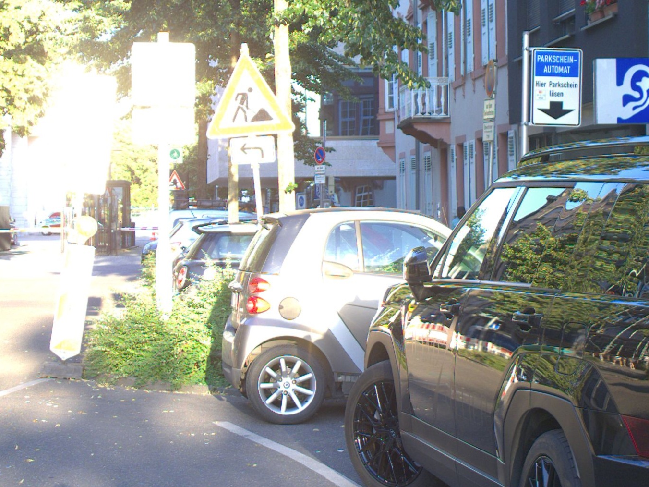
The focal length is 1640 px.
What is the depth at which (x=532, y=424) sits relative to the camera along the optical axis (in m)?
6.09

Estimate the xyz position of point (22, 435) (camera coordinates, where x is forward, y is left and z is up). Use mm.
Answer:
(11114, 2049, -1295)

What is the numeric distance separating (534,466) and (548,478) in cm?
21

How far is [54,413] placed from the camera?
40.9 feet

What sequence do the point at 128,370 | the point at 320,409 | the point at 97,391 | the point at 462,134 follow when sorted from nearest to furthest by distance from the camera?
the point at 320,409 < the point at 97,391 < the point at 128,370 < the point at 462,134

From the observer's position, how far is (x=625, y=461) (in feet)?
16.8

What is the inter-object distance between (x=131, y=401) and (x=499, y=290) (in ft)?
23.2

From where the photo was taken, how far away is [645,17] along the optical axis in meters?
22.3

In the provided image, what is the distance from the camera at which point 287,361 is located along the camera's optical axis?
1162 centimetres

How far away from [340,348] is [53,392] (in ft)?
11.6

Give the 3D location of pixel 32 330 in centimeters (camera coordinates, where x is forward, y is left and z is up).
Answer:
(2242, 400, -118)

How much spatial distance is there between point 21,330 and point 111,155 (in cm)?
709

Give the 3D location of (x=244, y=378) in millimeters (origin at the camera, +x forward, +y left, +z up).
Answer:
(11854, 578, -964)

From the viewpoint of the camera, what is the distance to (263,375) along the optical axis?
38.6ft

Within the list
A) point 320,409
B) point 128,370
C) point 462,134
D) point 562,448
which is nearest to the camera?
point 562,448

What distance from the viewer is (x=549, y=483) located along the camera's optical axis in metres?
6.07

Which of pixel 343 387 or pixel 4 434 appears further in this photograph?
pixel 343 387

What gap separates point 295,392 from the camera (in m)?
11.7

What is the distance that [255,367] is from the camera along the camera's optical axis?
1174 cm

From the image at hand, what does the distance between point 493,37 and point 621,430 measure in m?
30.4

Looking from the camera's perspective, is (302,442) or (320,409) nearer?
(302,442)

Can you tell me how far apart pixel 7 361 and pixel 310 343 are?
6273 mm

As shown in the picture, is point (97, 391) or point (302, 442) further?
point (97, 391)
